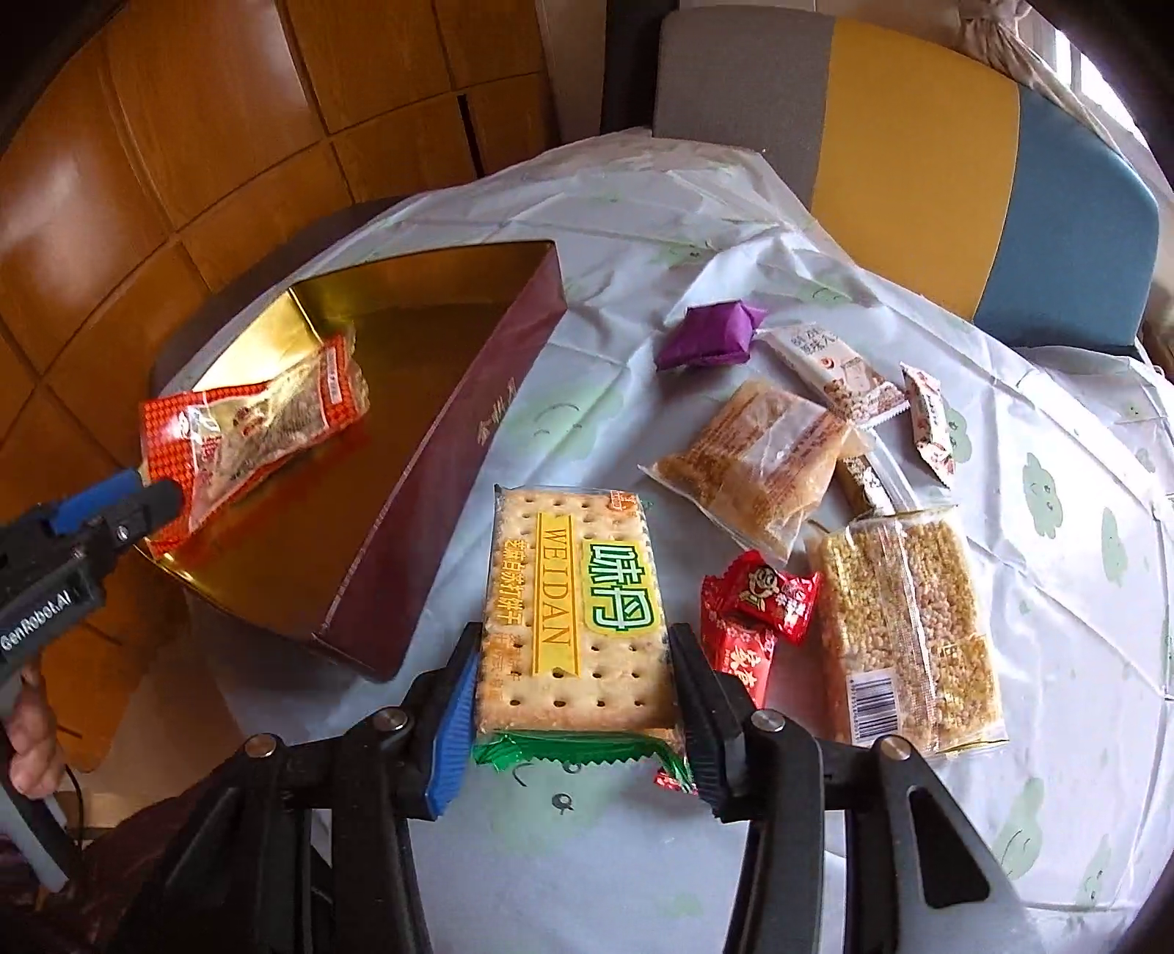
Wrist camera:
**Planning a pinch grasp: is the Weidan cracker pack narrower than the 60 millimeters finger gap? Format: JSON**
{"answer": true}

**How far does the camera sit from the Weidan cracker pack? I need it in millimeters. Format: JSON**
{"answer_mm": 110}

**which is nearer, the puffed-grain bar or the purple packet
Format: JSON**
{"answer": "puffed-grain bar"}

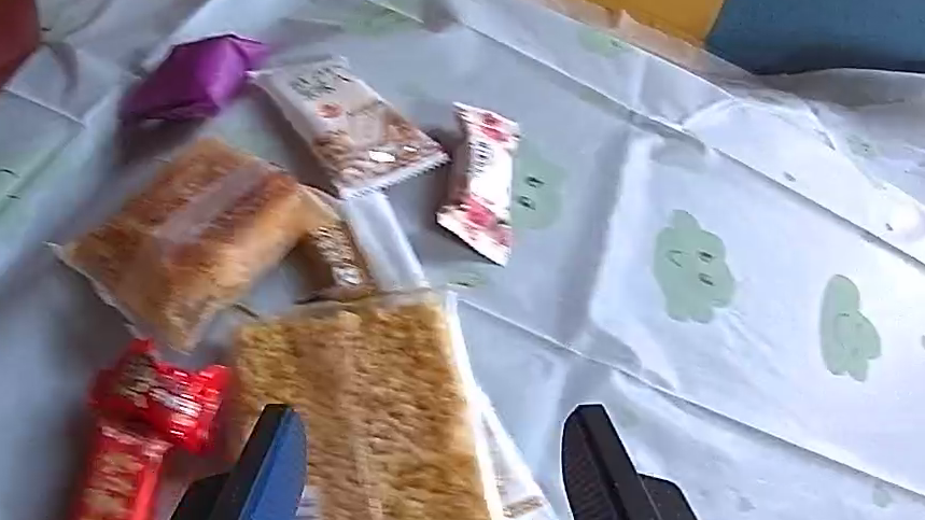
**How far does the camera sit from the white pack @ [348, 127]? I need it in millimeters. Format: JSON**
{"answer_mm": 284}

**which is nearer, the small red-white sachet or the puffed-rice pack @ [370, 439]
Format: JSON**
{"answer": "puffed-rice pack"}

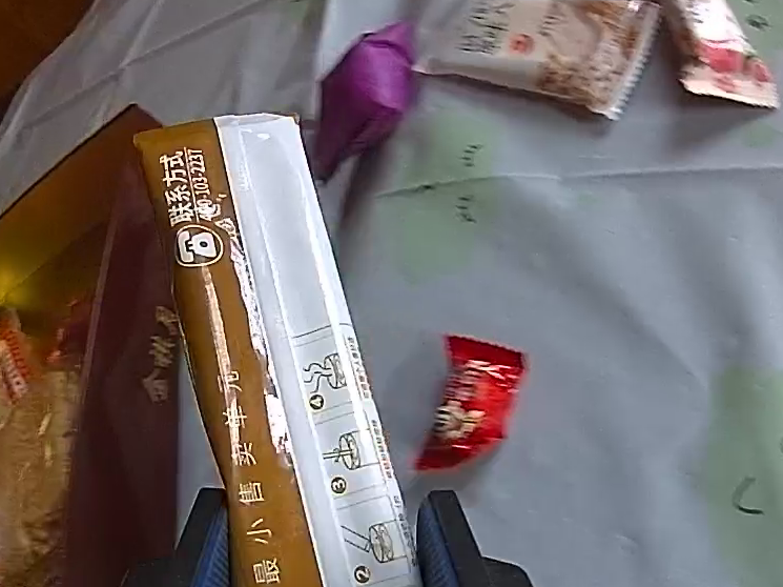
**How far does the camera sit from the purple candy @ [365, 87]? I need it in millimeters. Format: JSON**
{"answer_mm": 241}

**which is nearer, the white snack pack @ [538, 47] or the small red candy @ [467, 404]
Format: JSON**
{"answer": "small red candy"}

